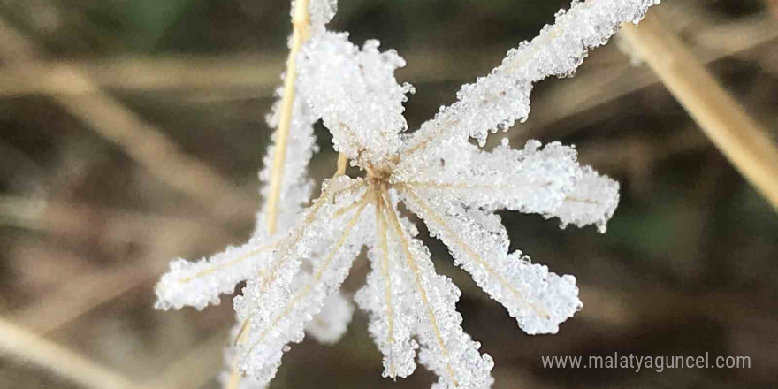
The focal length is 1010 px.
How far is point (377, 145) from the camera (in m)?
0.078
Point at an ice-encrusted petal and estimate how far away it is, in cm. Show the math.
Position in the image: (498, 264)
Opposite edges: (408, 188), (565, 319)
Span in pixels = √((565 - 408)² + (319 - 188)²) = 204 px
True span ≈ 1.6 cm
Distance = focal length × true span / span in pixels = 1010 × 1.6 / 204 = 7.9 cm
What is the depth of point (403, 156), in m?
0.080
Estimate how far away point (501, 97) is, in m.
0.076
